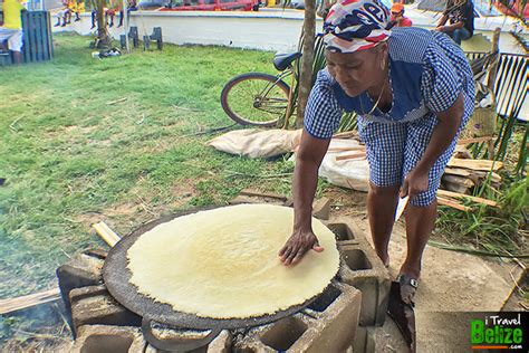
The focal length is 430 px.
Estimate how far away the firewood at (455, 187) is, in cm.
342.1
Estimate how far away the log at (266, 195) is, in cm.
252.7
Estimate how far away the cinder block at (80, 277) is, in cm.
181.2
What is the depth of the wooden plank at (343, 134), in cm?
428.9
